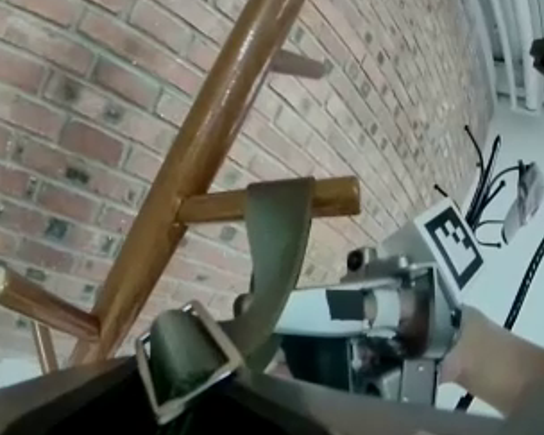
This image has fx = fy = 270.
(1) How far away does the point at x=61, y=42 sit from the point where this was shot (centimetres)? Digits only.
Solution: 28.3
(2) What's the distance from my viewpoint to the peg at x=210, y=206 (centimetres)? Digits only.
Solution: 14.3
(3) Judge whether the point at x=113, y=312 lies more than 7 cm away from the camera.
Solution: Yes.
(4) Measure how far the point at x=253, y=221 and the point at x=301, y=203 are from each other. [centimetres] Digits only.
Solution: 2.4
